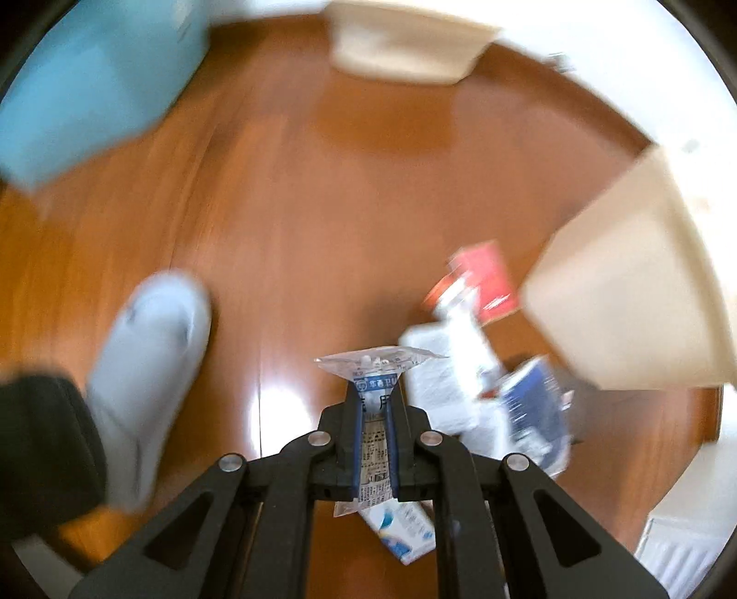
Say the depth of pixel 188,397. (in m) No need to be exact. 0.25 m or so.
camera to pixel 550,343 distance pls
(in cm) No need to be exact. 31 cm, roughly.
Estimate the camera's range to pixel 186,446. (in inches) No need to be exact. Roughly 9 in from the viewpoint.
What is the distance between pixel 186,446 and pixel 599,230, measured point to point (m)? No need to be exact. About 0.48 m apart.
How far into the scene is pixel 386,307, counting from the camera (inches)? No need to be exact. Roughly 12 in.
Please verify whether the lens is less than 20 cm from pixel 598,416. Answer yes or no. No
